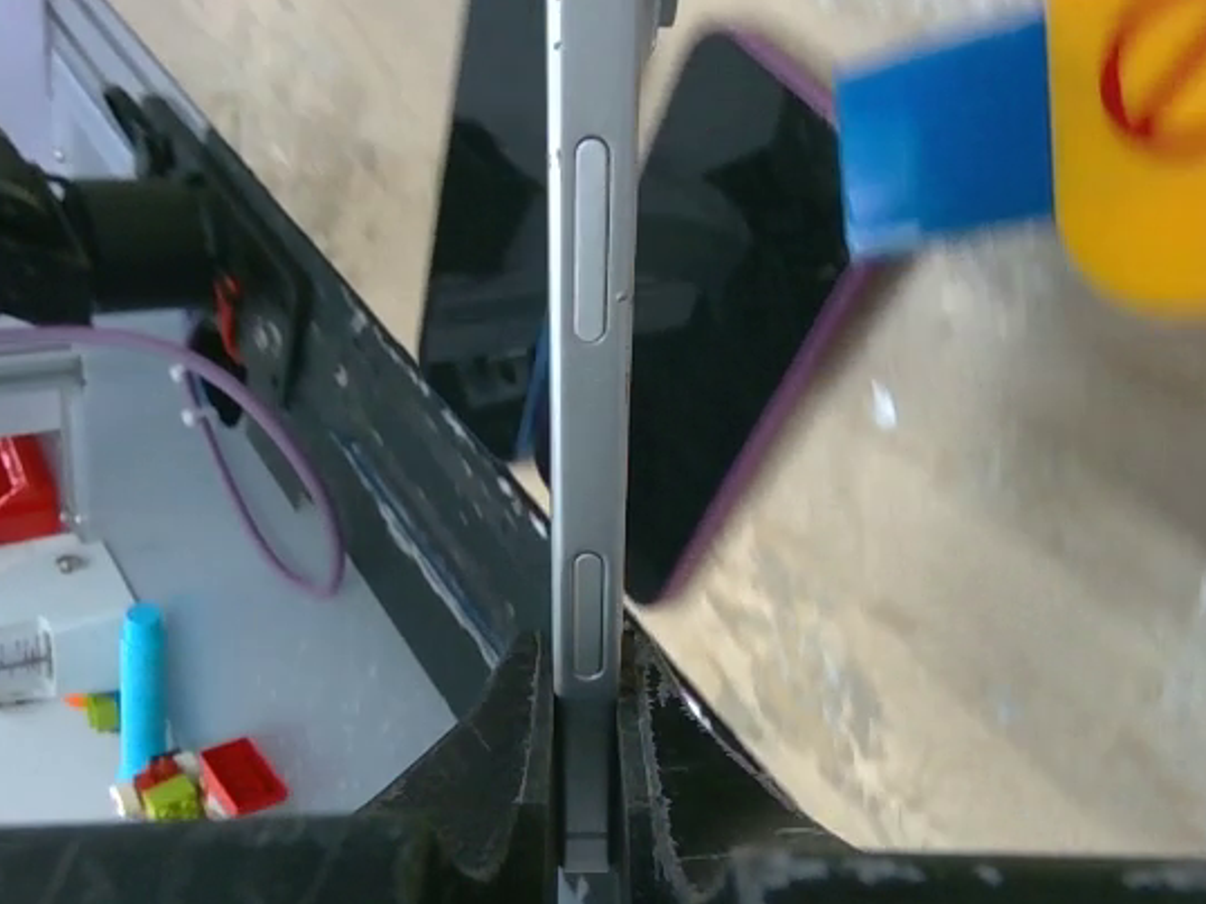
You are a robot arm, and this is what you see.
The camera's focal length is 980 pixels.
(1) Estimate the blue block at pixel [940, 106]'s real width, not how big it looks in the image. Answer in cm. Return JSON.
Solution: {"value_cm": 3.5}
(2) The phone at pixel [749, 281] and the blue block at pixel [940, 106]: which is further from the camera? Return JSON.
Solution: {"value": "phone"}
